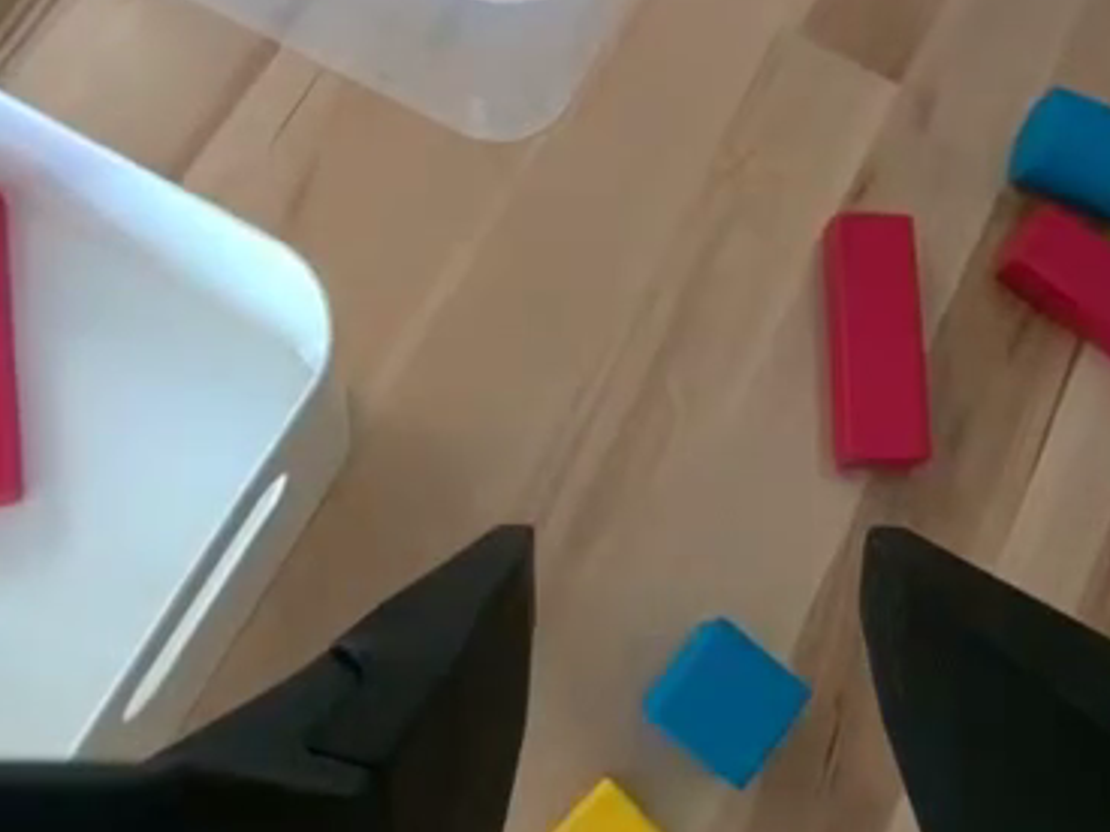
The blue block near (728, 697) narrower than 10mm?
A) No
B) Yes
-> A) No
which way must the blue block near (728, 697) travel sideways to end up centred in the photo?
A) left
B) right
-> A) left
